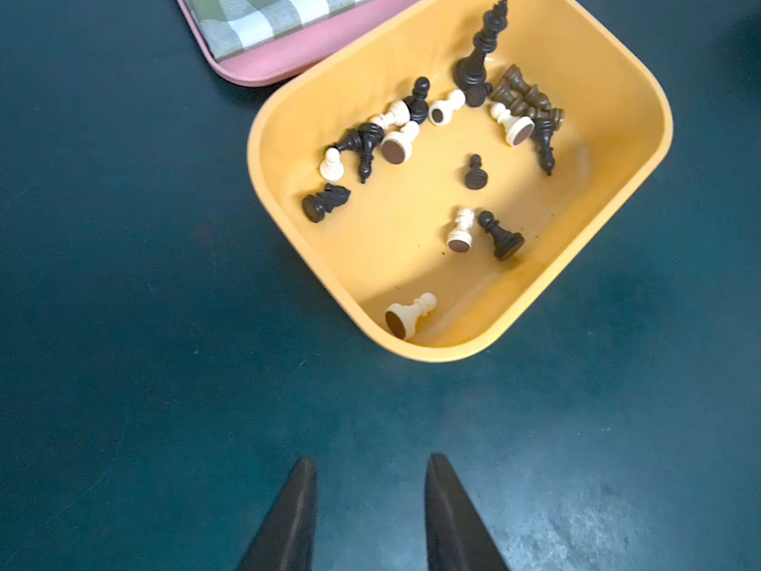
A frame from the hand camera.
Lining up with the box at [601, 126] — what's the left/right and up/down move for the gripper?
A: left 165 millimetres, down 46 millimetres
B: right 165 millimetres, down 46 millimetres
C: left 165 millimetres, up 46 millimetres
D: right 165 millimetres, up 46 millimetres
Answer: D
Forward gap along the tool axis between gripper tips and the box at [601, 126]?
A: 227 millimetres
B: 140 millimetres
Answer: A
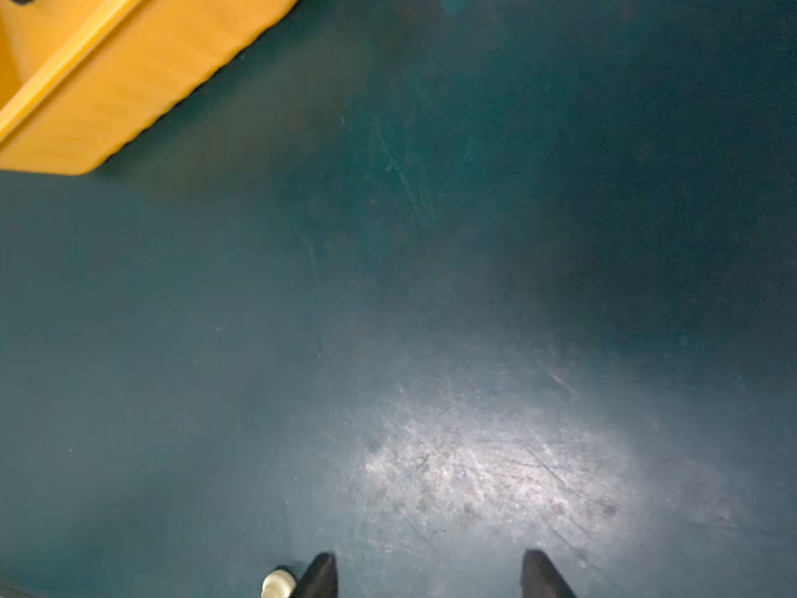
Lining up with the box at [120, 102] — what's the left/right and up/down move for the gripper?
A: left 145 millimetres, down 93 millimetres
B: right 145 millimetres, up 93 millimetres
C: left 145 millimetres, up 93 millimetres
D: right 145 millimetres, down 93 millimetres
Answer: C
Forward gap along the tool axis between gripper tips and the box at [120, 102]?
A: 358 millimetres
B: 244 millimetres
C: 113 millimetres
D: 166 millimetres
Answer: D
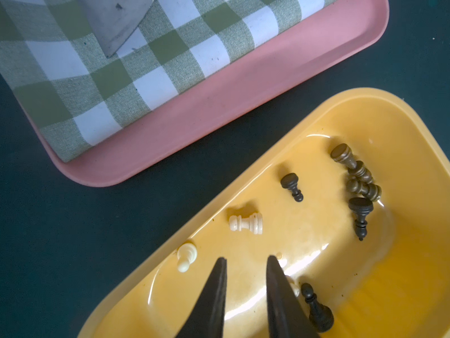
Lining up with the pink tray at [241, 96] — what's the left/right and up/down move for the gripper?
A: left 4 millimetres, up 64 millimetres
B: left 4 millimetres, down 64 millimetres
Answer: A
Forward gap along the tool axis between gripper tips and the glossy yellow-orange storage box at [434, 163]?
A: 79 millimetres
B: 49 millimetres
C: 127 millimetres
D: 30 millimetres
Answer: B
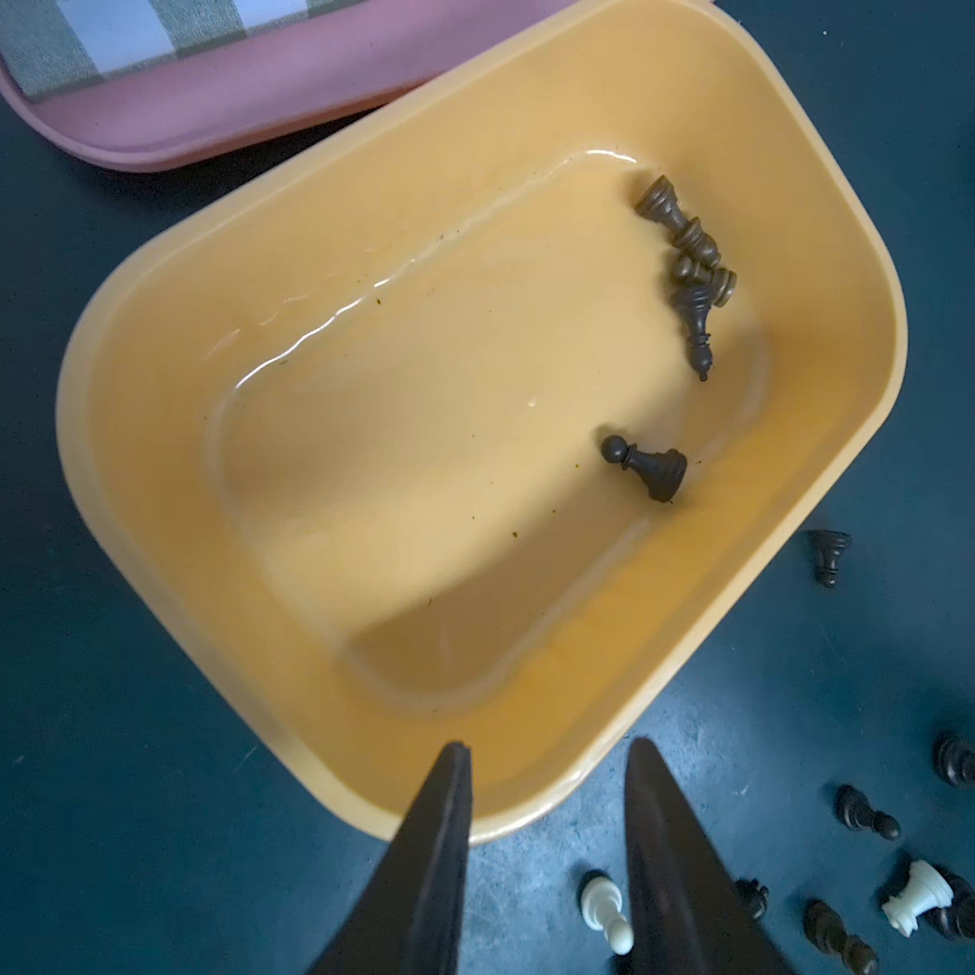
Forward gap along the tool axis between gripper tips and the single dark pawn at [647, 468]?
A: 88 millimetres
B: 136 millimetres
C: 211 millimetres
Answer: B
